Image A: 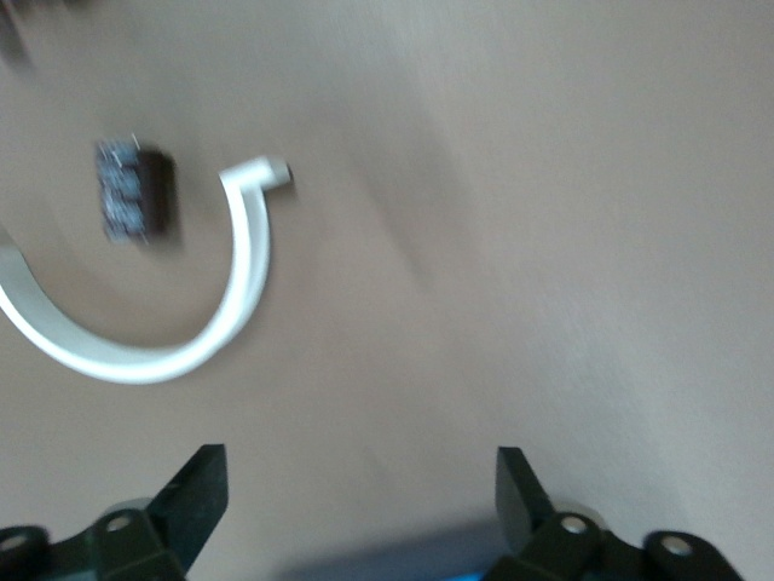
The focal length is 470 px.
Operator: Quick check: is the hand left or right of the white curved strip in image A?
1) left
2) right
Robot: 2) right
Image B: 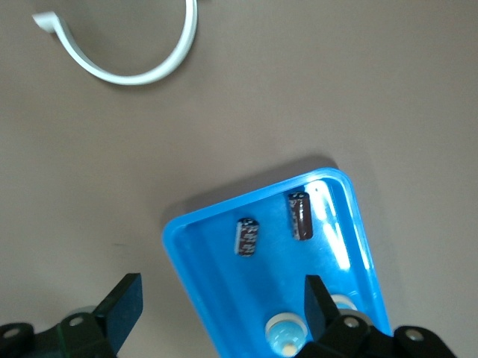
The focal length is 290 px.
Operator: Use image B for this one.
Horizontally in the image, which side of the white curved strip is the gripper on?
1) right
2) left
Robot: 1) right
